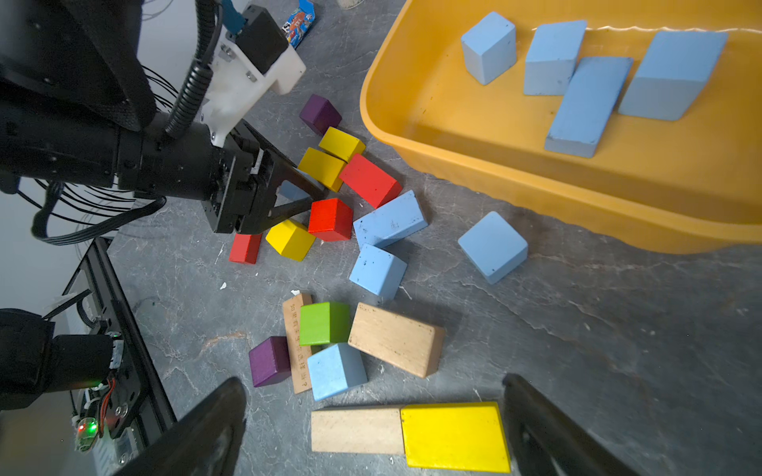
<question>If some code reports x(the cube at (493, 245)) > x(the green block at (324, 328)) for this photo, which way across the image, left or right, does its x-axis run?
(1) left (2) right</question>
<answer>2</answer>
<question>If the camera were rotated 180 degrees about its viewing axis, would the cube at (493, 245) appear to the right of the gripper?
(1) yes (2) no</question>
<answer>2</answer>
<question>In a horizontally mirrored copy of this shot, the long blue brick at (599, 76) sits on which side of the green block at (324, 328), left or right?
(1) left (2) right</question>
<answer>1</answer>
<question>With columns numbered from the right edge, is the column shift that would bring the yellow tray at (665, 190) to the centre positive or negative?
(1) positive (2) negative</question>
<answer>1</answer>
